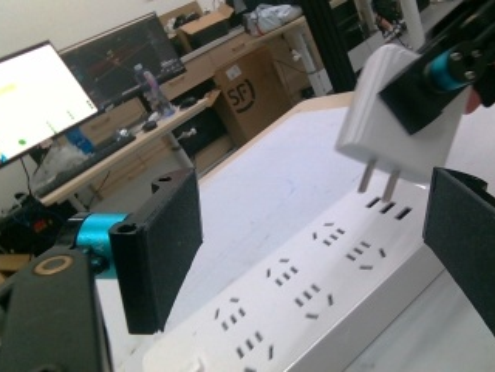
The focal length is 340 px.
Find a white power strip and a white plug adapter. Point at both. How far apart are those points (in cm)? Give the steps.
White power strip: pixel (296, 318), depth ≈ 18.6 cm
White plug adapter: pixel (375, 141), depth ≈ 14.0 cm
Gap across the image ≈ 9.7 cm
Depth gap = 18.6 − 14.0 = 4.6 cm
Distance = √(gap across the image² + depth gap²) = √(9.7² + 4.6²) = 10.7 cm
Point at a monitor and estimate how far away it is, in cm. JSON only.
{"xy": [22, 99], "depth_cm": 139.7}
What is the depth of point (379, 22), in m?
2.69
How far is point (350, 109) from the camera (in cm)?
15.2
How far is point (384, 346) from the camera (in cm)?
18.3
